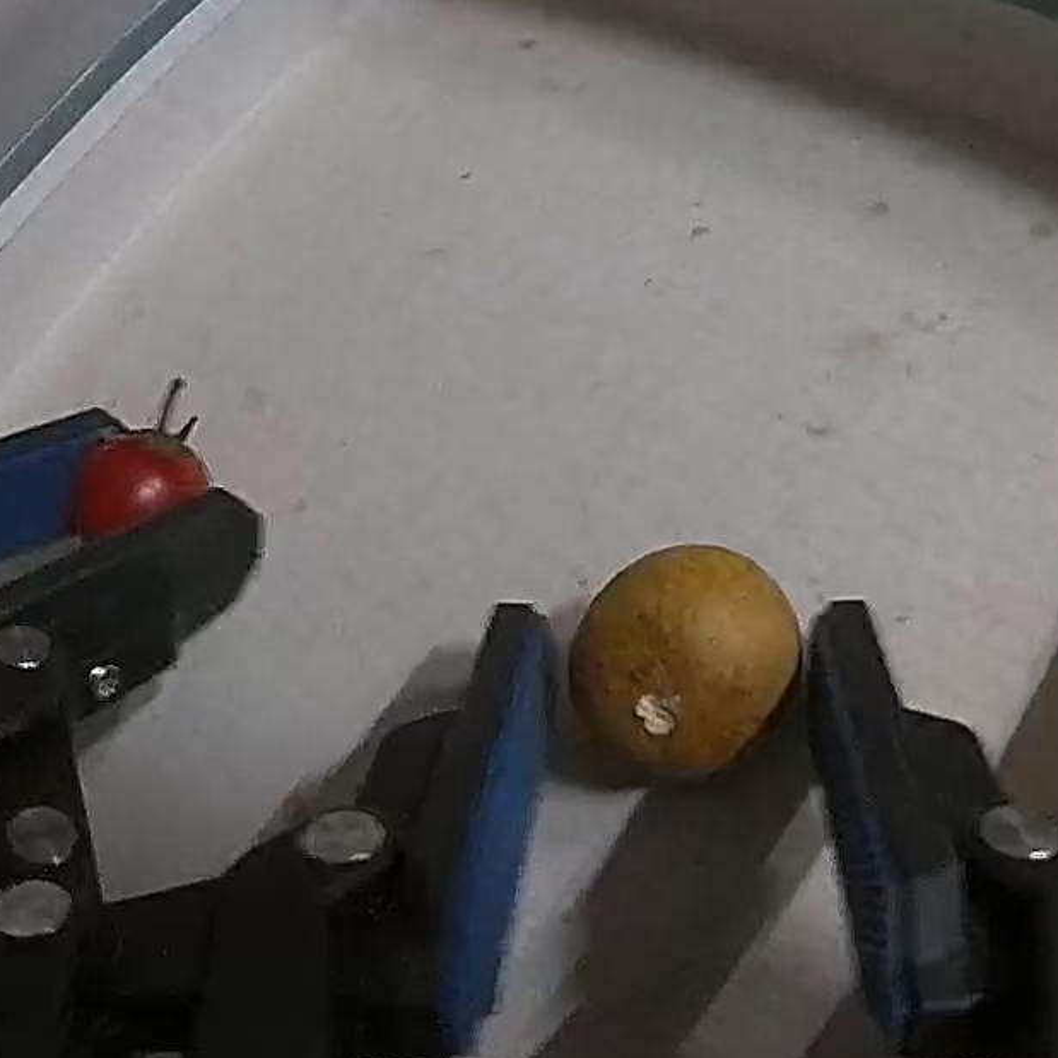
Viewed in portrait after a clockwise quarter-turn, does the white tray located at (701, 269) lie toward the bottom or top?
bottom
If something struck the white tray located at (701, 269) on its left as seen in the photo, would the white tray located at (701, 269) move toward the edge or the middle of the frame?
the edge
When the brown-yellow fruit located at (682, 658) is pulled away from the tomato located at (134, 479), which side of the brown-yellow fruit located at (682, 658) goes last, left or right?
left
